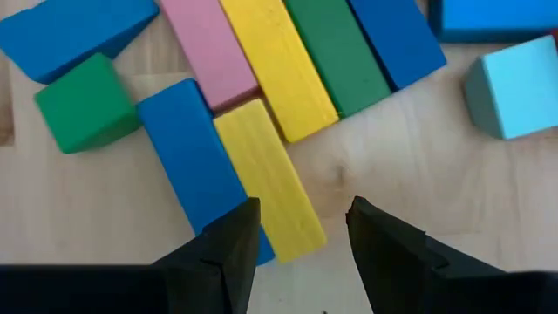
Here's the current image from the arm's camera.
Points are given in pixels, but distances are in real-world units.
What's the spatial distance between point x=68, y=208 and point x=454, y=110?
8.0 in.
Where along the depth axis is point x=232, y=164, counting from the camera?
5.1 in.
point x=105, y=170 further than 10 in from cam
No.
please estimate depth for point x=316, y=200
5.5 in.
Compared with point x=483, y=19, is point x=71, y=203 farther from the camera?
Yes.
